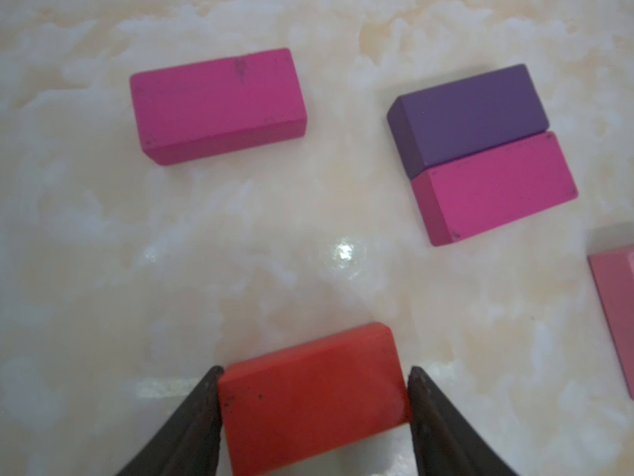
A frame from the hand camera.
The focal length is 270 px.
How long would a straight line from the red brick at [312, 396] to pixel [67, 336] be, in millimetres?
approx 89 millimetres
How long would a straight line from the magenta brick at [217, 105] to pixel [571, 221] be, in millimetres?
approx 159 millimetres
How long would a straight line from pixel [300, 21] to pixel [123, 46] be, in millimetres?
approx 76 millimetres
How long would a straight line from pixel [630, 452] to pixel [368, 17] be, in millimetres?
approx 209 millimetres
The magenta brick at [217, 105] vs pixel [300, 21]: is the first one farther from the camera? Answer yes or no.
No.
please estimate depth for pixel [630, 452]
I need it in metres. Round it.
Somewhere near 0.11 metres.
